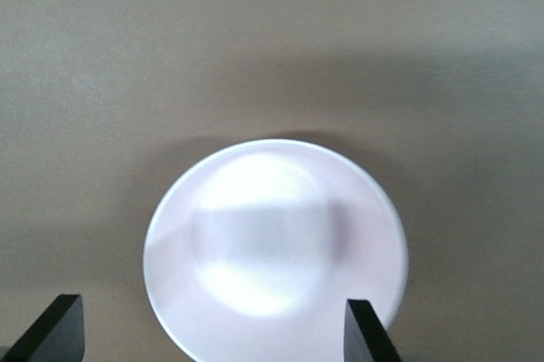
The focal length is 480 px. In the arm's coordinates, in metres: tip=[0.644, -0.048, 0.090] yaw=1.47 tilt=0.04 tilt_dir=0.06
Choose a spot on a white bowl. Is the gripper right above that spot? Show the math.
White bowl: pixel (273, 230)
Going straight down, the gripper lands at: (223, 249)
Error right in the image ≈ 0.026 m
Error up in the image ≈ 0.010 m
Image right, in the arm's axes = (cos(yaw), sin(yaw)) = (cos(1.47), sin(1.47)) = (0.101, 0.995)
Image up, in the arm's axes = (-sin(yaw), cos(yaw)) = (-0.995, 0.101)
Move = error right · image right + error up · image up = 0.026 · (0.101, 0.995) + 0.010 · (-0.995, 0.101) = (-0.007, 0.027) m
Goal = tip + move = (0.644, -0.048) + (-0.007, 0.027) = (0.637, -0.021) m
Length of the move = √((-0.007)² + 0.027²) = 0.028 m
Lined up (within 0.02 m)? 0.028 ≥ 0.02, so no
